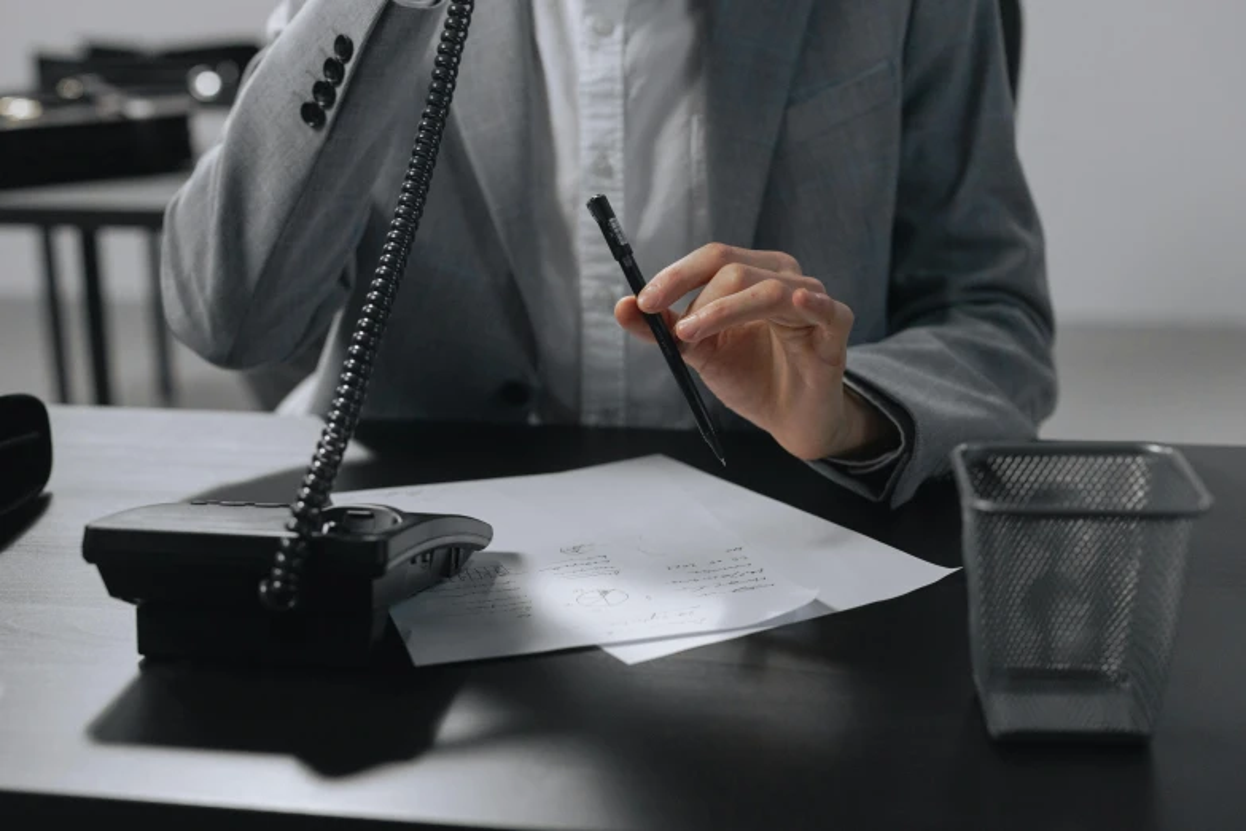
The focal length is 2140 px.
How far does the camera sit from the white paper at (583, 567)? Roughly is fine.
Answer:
about 0.96 m
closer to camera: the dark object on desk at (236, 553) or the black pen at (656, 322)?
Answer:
the dark object on desk
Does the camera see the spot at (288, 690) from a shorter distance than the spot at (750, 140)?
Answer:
yes
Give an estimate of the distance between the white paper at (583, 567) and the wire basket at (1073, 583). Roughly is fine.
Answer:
about 0.24 m
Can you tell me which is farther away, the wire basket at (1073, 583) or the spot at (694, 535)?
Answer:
the spot at (694, 535)
